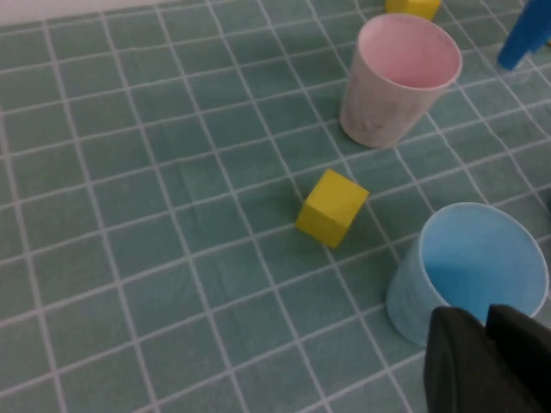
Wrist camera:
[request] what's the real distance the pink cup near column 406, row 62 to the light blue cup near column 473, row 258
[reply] 0.169 meters
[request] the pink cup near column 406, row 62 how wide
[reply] 0.068 meters
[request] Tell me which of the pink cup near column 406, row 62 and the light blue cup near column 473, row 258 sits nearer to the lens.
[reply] The light blue cup
